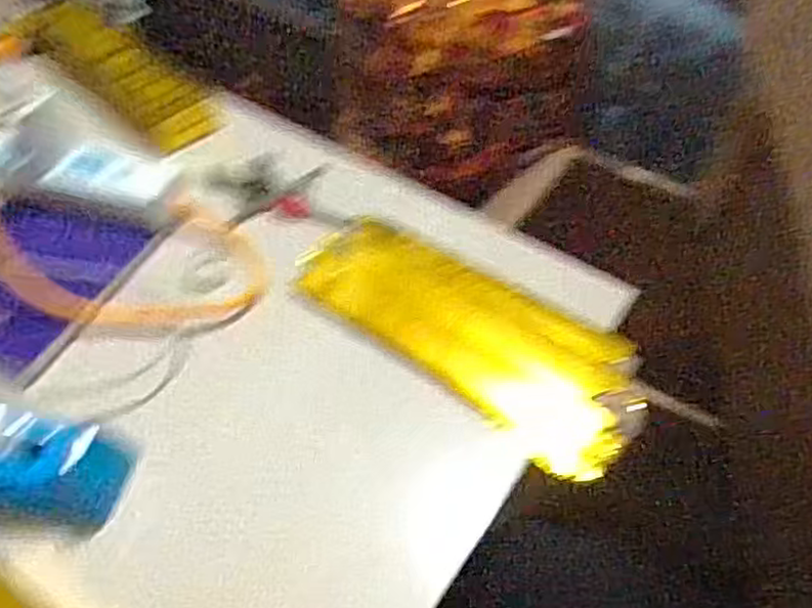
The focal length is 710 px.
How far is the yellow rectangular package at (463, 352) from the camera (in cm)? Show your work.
Edge pixels: (341, 228), (630, 439)
True size ≈ 29.8 cm
Size in pixels = √((630 − 341)² + (439 − 228)²) = 358 px
Depth = focal length × true size / size in pixels = 710 × 29.8 / 358 = 59.1 cm
